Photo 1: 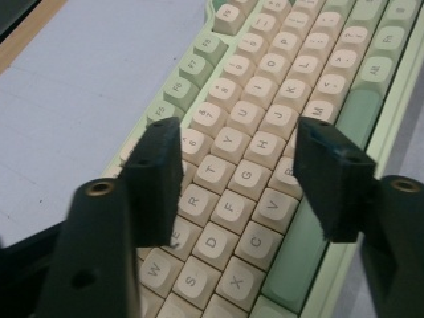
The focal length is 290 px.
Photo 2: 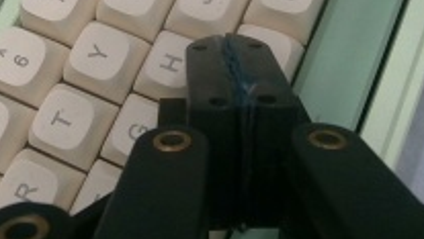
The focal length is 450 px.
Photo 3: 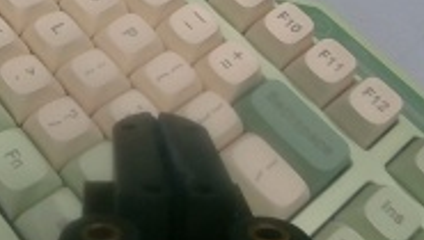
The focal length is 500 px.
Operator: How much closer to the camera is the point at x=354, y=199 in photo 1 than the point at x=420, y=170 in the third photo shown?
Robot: 8.6 cm
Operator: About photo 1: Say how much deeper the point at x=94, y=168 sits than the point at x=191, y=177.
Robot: 6.5 cm
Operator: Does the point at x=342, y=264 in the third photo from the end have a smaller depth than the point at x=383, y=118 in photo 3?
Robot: yes
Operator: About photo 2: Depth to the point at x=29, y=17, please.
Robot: 11.3 cm
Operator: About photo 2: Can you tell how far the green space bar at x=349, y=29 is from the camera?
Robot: 10.8 cm
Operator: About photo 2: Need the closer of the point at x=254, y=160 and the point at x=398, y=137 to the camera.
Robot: the point at x=254, y=160
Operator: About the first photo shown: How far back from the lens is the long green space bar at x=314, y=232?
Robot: 12.6 cm
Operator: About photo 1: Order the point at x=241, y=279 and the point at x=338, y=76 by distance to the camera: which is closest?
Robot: the point at x=241, y=279
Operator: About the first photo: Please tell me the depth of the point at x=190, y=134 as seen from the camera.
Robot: 16.2 cm
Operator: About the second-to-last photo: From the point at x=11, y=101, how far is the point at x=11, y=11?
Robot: 2.8 cm
